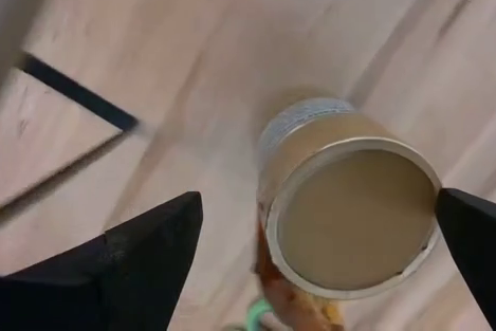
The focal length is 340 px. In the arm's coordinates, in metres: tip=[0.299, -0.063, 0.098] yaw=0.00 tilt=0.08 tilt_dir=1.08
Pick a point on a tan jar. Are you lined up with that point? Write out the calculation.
Tan jar: at (350, 214)
Going straight down, the gripper lands at: (315, 203)
Offset right in the picture ≈ 0.011 m
Offset up in the picture ≈ -0.001 m
Picture right, in the arm's axes = (cos(yaw), sin(yaw)) = (cos(0.00), sin(0.00)) = (1.000, 0.000)
Picture up, in the arm's axes = (-sin(yaw), cos(yaw)) = (0.000, 1.000)
Move = offset right × picture right + offset up × picture up = 0.011 × (1.000, 0.000) + (-0.001) × (0.000, 1.000) = (0.011, -0.001) m
Goal = tip + move = (0.299, -0.063) + (0.011, -0.001) = (0.310, -0.064) m
Length of the move = √(0.011² + (-0.001)²) = 0.011 m
Lined up (within 0.02 m)? 0.011 < 0.02, so yes
